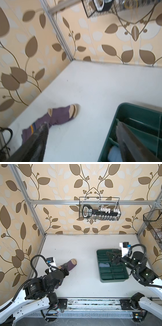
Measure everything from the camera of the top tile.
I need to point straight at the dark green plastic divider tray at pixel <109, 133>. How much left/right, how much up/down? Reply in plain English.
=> Needs 3.3 inches to the right and 7.6 inches down to point at the dark green plastic divider tray at pixel <109, 133>.
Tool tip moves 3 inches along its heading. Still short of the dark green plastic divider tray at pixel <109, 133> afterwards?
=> Yes.
